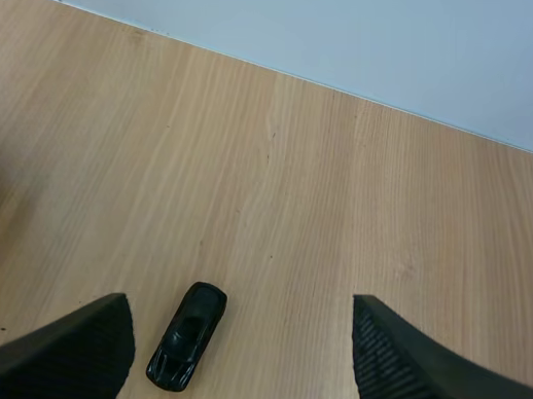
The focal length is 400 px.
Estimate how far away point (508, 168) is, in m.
0.402
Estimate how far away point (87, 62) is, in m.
0.334
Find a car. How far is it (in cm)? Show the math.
Position in the image: (187, 334)
Endpoints: (161, 388), (212, 285)
Span in pixels = sqrt((212 - 161)^2 + (388 - 285)^2) = 115 px
Actual span ≈ 6.8 cm
Distance from the camera = focal length * actual span / span in pixels = 400 * 6.8 / 115 = 23.7 cm
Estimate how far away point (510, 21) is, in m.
0.298
